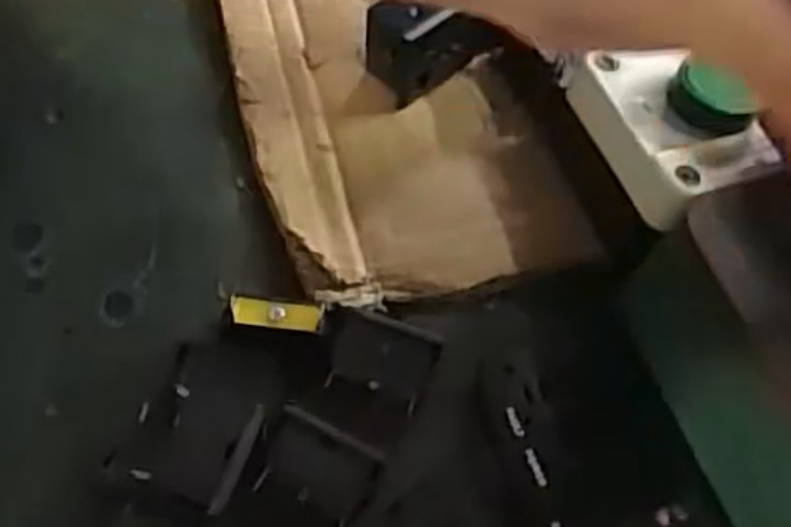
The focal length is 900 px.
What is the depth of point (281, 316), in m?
0.29
